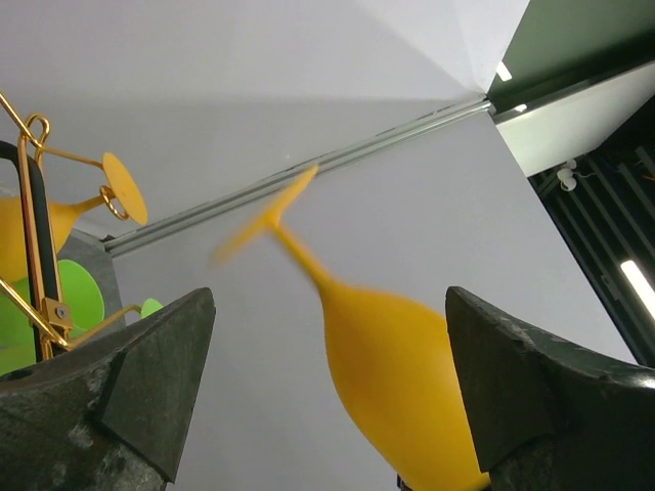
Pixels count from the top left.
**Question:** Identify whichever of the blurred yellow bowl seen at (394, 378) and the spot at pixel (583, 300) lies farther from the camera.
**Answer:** spot at pixel (583, 300)

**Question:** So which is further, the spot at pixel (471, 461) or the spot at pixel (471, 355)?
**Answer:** spot at pixel (471, 461)

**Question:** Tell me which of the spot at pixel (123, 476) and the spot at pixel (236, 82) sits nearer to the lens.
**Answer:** spot at pixel (123, 476)

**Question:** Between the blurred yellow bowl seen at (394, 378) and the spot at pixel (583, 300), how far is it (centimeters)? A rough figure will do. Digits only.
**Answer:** 79

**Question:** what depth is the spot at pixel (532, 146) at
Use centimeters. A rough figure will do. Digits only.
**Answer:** 172

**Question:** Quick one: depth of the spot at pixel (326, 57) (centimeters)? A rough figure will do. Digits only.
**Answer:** 63

